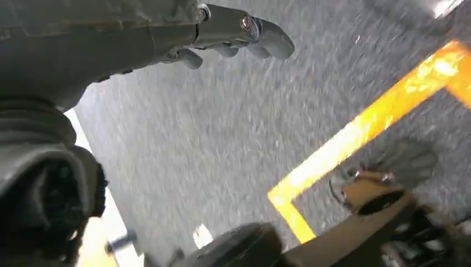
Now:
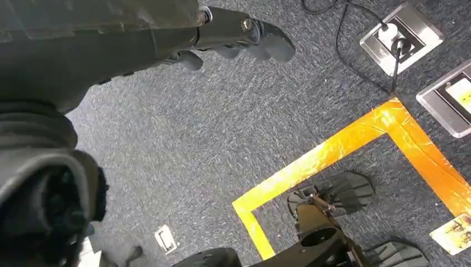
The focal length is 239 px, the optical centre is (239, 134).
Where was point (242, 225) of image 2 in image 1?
[281, 217]
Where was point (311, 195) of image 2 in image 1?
[357, 174]
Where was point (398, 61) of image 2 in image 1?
out of view
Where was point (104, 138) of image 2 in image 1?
[135, 144]
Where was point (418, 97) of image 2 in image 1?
out of view
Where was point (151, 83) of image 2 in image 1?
[172, 82]
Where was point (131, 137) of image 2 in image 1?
[159, 140]
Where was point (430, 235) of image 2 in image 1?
out of view
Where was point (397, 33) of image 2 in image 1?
out of view
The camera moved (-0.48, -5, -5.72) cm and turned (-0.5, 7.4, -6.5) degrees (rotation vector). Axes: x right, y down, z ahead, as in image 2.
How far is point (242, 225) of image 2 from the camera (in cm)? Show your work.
In image 1: (281, 217)
Lens distortion: small
Corrected for the turn = (281, 217) rotated by (0.5, -7.4, 6.5) degrees = (240, 216)
Parallax in y = 216 - 225 = -9 px, too small to triangulate
Estimated depth ≈ 81.8 cm
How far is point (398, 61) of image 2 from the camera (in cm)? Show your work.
In image 1: out of view, so can't triangulate
Estimated depth ≈ 52.1 cm
